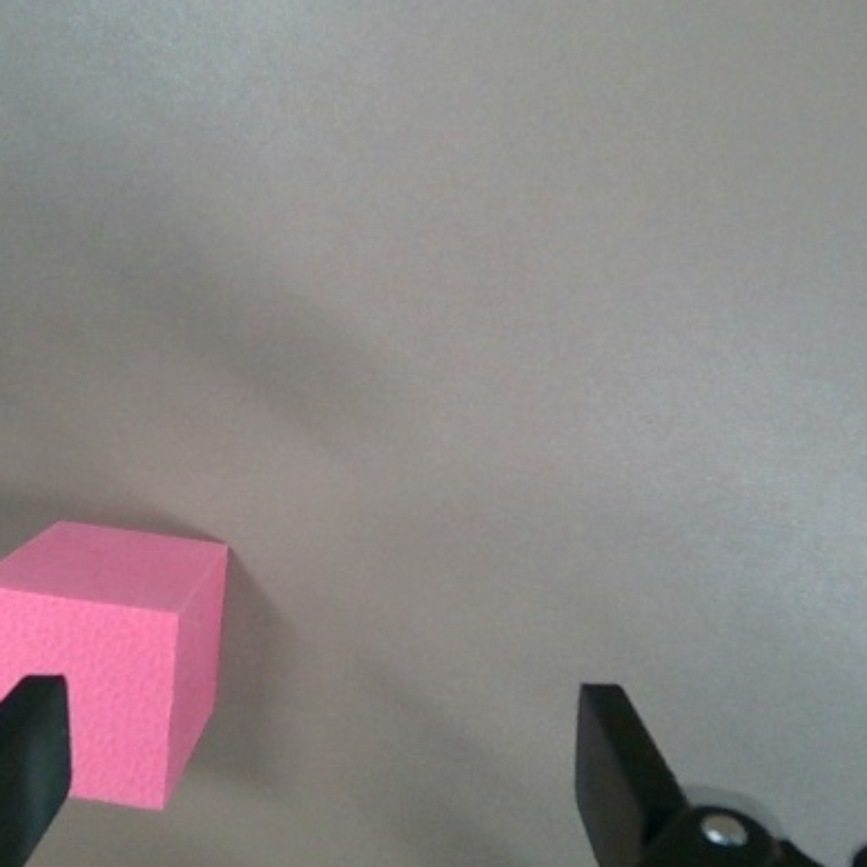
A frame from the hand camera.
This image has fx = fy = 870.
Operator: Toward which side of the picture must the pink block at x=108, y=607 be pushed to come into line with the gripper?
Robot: right
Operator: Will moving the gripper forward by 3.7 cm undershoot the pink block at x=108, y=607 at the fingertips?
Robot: yes
